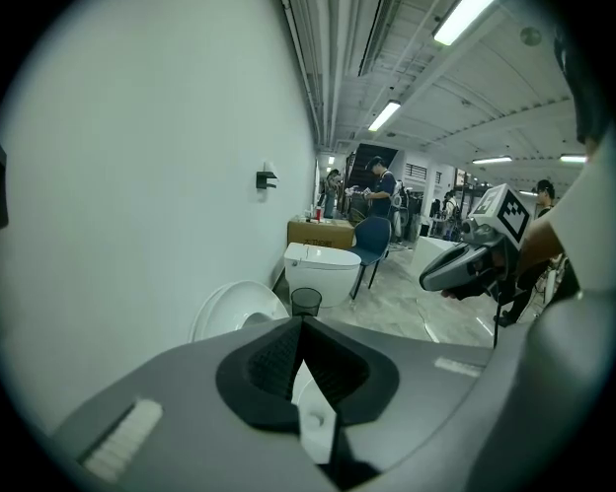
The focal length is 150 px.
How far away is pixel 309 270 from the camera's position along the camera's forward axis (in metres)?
1.164

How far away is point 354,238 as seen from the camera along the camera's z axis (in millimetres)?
1780

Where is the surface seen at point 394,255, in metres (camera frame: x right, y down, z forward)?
(1.672, 0.195, 2.679)

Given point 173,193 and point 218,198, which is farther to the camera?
point 218,198

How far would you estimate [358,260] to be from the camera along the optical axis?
1.259m

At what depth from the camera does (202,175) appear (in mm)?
411

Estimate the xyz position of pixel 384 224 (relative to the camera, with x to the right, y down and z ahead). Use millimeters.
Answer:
(834, -235, 1527)

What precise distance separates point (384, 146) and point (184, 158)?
4616 millimetres

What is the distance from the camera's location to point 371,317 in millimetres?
1219

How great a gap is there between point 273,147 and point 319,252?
3.106 ft

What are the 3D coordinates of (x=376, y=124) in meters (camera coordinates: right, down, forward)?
(1.296, -2.262, 2.194)

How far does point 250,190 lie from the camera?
763 mm

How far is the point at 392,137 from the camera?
9.797 feet

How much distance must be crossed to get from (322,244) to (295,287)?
0.713m

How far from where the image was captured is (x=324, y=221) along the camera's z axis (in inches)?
76.72

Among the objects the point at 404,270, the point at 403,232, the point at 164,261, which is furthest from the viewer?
the point at 403,232

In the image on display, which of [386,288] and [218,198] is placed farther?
[386,288]

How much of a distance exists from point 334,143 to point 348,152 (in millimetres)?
794

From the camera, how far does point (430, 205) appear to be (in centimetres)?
344.6

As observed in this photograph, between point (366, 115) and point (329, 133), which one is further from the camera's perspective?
point (329, 133)

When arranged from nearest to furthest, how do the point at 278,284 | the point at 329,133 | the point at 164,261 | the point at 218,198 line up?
the point at 164,261
the point at 218,198
the point at 278,284
the point at 329,133

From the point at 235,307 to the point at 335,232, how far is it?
156.4 centimetres

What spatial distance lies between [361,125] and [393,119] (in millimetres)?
795
